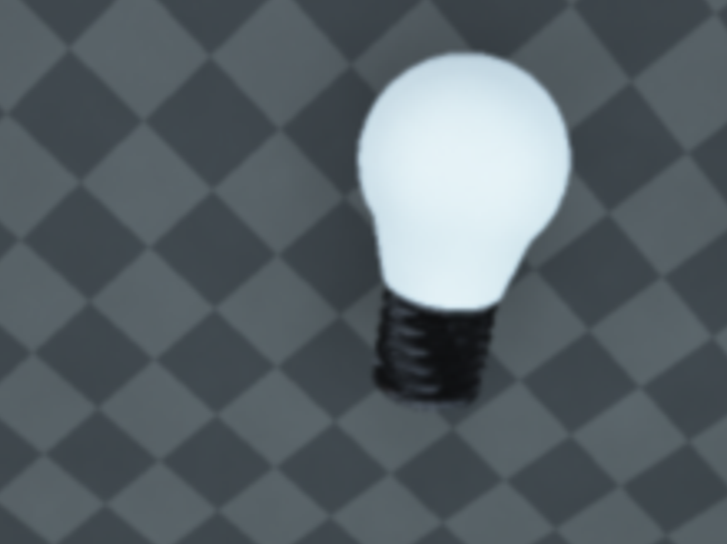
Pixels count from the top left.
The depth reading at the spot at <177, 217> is 23.6 centimetres.
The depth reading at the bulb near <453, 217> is 18.9 centimetres.
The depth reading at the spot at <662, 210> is 23.2 centimetres.
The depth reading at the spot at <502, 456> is 26.1 centimetres.
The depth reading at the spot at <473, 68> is 19.2 centimetres.
